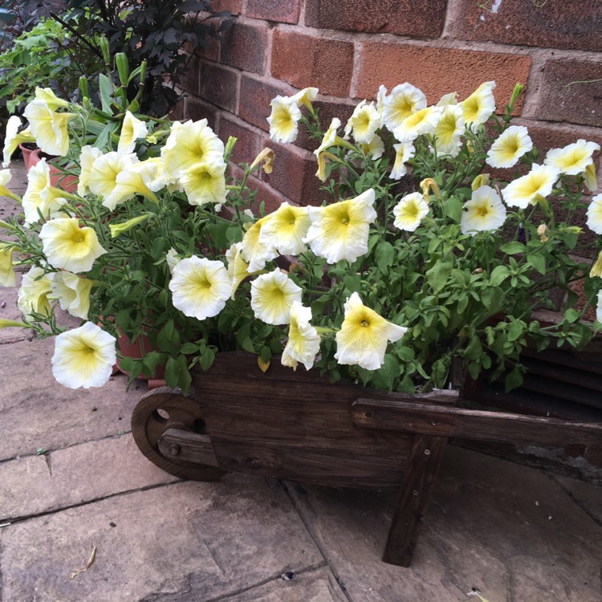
closer one (the petunia bloom near (364, 335), the terracotta pot near (54, 170)) = petunia bloom
lens-to-wooden plank near (413, 499) distance (cm) = 108.4
range the orange brick near (439, 71) to the terracotta pot near (54, 170) (cm) = 67.6
3D dist the wooden plank near (413, 499) to the spot at (277, 505) (cm) = 19.6
